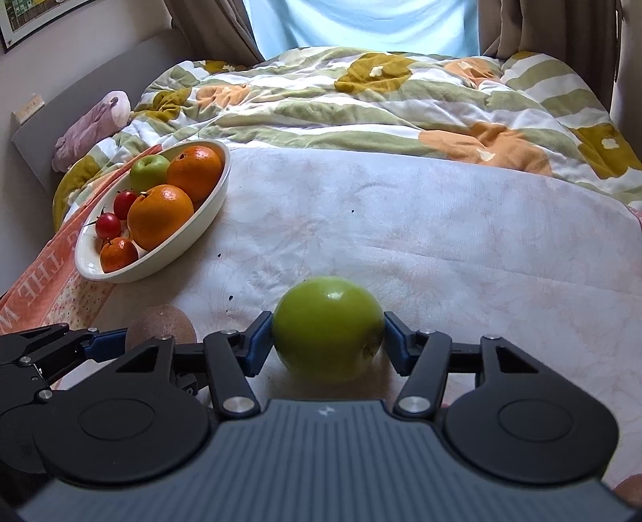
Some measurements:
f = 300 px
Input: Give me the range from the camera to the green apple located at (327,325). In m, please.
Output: 0.112 m
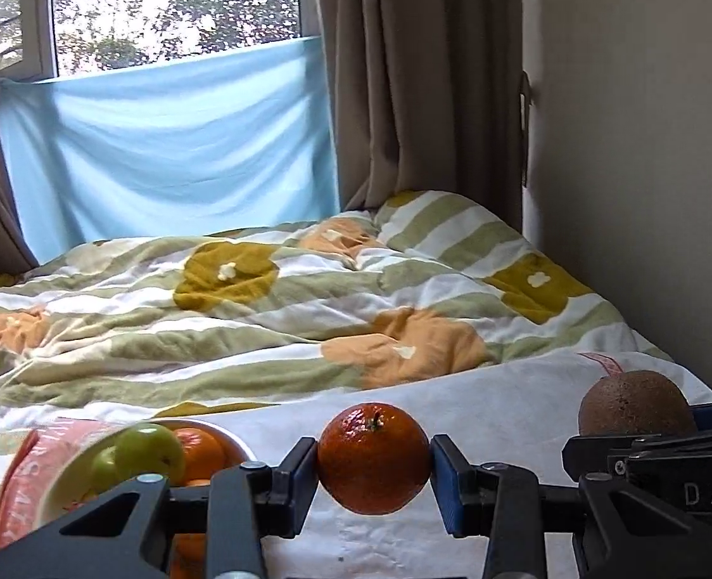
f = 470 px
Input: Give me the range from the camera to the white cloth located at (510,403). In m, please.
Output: 0.435 m
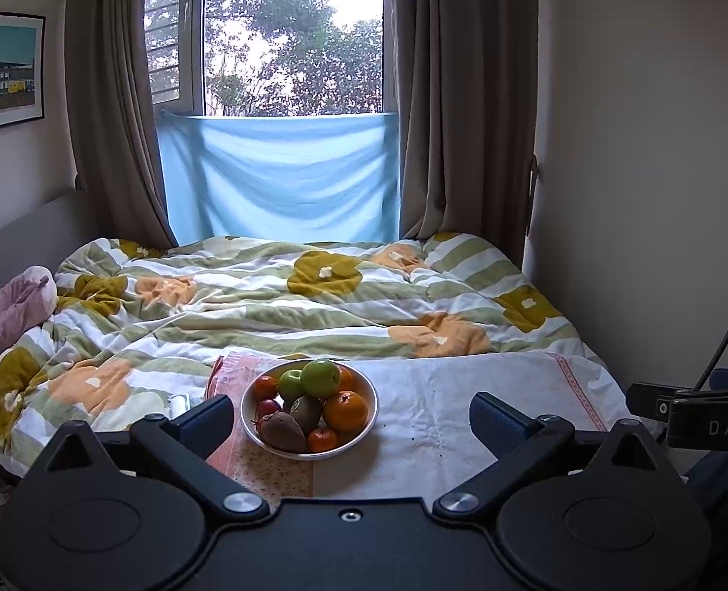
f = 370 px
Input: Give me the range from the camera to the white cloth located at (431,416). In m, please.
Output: 0.527 m
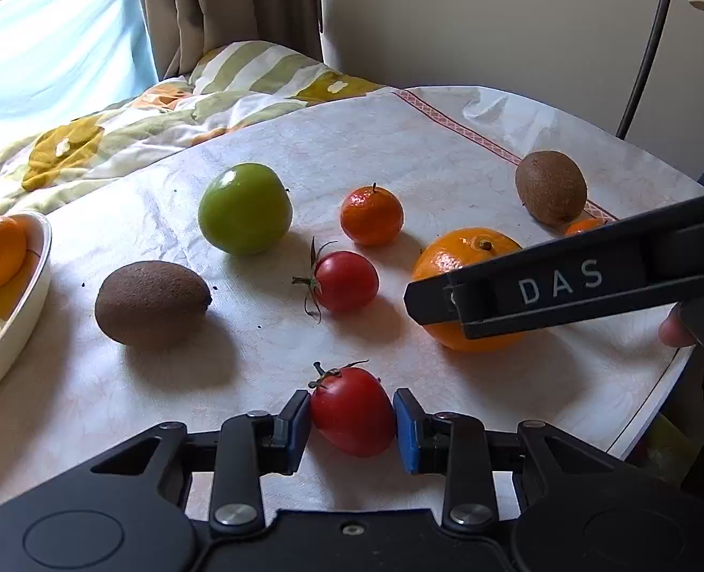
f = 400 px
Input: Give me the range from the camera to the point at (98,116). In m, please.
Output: 0.776 m
